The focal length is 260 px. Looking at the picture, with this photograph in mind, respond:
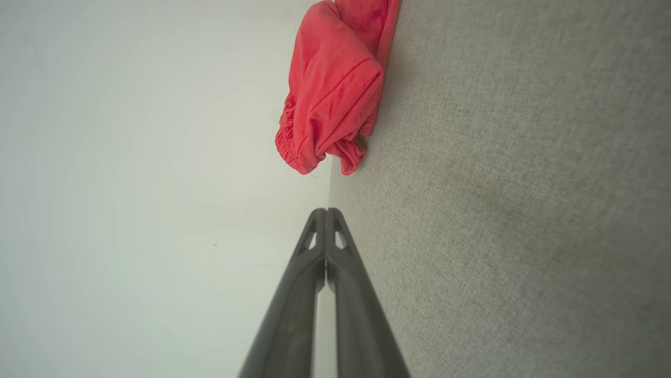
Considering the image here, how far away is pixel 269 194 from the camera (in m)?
0.58

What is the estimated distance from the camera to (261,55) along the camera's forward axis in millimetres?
452

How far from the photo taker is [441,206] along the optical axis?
0.16 meters

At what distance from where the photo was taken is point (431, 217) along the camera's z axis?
0.542 ft

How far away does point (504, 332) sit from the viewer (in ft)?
0.39

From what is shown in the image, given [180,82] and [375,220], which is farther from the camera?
[180,82]

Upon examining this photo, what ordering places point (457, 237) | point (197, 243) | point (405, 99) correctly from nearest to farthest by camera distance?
point (457, 237), point (405, 99), point (197, 243)

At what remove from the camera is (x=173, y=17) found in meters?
0.40

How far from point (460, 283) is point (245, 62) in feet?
1.54

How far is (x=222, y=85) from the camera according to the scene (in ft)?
1.51

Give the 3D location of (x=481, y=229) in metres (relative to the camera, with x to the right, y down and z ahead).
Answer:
(0.075, 0.021, 0.131)

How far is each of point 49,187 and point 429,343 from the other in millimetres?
713

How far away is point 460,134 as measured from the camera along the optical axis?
0.15 metres

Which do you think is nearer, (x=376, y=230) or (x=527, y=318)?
(x=527, y=318)

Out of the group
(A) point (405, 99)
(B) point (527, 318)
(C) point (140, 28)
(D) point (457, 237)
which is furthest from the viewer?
(C) point (140, 28)

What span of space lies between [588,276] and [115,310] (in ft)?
2.98

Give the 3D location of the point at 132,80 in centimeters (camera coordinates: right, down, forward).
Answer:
(-34.9, -18.5, 43.2)

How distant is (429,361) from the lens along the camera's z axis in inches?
6.35

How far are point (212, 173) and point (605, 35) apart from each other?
22.28 inches

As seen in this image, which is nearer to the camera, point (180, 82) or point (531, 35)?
point (531, 35)

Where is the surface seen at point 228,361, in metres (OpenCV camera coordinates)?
(-0.345, 0.563, 0.819)

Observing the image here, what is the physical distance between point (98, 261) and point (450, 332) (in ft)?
2.48

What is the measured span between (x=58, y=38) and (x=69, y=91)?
3.30 inches
